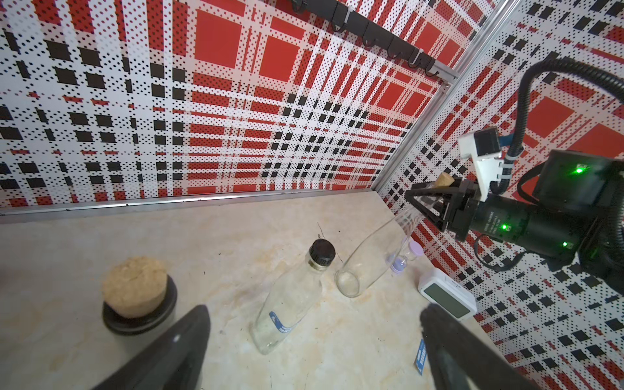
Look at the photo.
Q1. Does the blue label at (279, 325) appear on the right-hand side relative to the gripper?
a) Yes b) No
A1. b

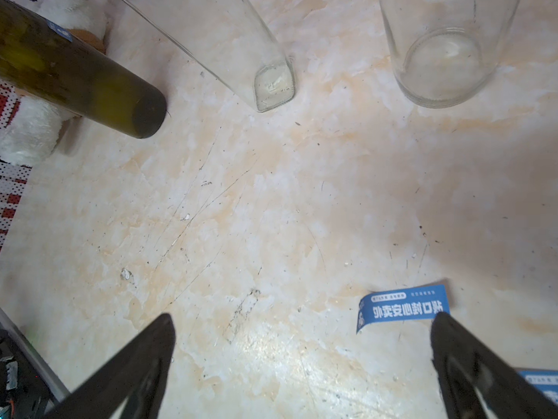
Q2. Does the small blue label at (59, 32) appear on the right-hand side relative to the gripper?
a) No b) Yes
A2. a

